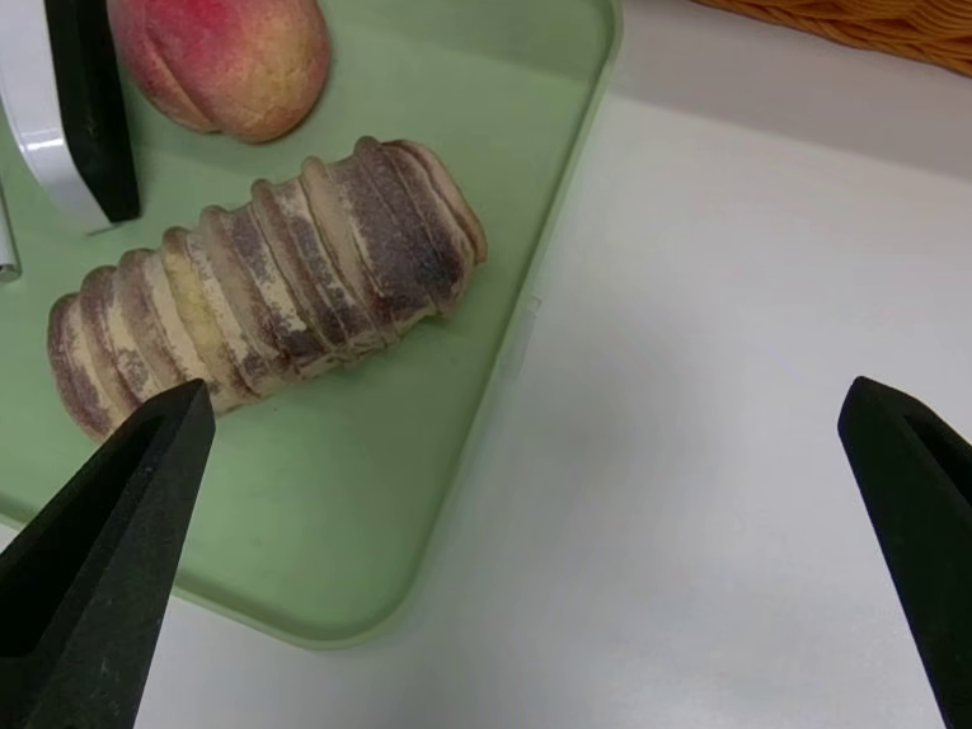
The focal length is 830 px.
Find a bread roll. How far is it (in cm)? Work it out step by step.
Location: (268, 277)
Opposite edges: (51, 384), (469, 201)
Span in pixels = sqrt((469 - 51)**2 + (384 - 201)**2) = 456 px
True span ~ 15.1 cm
Distance = focal length * true span / span in pixels = 830 * 15.1 / 456 = 27.5 cm
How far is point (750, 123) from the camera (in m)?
0.297
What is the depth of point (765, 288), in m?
0.285
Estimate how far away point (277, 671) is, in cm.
28.2
